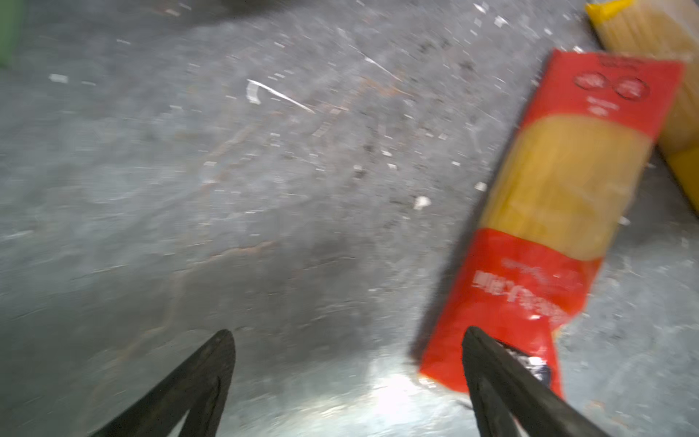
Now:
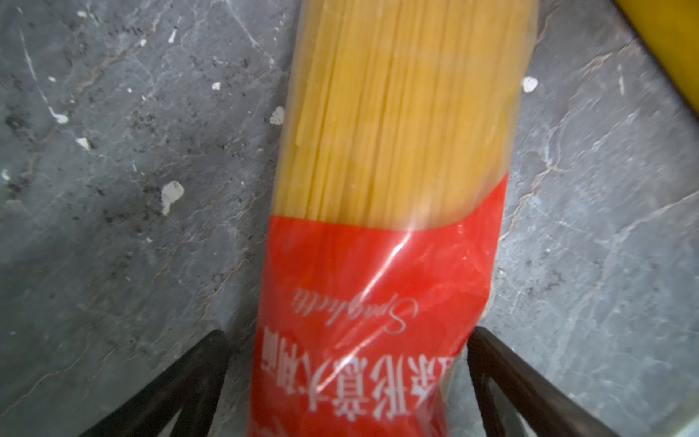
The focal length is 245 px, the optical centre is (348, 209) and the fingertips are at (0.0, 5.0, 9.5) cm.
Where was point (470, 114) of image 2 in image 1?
[590, 221]
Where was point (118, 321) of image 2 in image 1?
[382, 247]
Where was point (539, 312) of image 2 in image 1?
[606, 348]
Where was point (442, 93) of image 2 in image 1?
[583, 208]
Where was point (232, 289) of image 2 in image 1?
[436, 256]
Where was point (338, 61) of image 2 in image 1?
[535, 179]
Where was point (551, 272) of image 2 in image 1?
[618, 329]
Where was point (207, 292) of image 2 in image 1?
[425, 252]
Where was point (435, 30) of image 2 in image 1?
[581, 182]
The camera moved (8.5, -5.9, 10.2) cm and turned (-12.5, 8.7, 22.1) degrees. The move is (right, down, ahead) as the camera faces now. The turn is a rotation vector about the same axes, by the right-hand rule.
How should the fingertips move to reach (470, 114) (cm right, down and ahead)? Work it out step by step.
In image 1: (590, 221)
Lens distortion: small, but non-square pixels can throw off triangulation
Depth ≈ 7.8 cm
Right of the camera ≈ 3.9 cm
Down from the camera ≈ -2.8 cm
From the fingertips = (right, down, depth) - fingertips = (3.9, -2.8, 7.8) - (0.0, 5.0, 9.5) = (3.9, -7.8, -1.7) cm
Is that point where the fingertips would close? no
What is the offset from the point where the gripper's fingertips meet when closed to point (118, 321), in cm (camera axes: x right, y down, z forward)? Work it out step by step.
In image 1: (382, 247)
Lens distortion: small
Corrected for the turn = (382, 247) rotated by (12.5, -8.7, -22.1) degrees = (347, 186)
Parallax in x = 347 - 118 = 229 px
Pixels from centre = 347 - 348 = -1 px
Depth = (focal length * move right - pixels from centre * move ahead) / parallax = (245 * 8.5 - (-1) * 10.2) / 229 = (2082.5 - (-10.2)) / 229 = 2092.7 / 229 = 9.1 cm
Right of the camera ≈ -8.6 cm
Down from the camera ≈ 3.9 cm
From the fingertips = (right, down, depth) - fingertips = (-8.6, 3.9, 9.1) - (0.0, 5.0, 9.5) = (-8.6, -1.1, -0.4) cm
Is that point where the fingertips would close? no
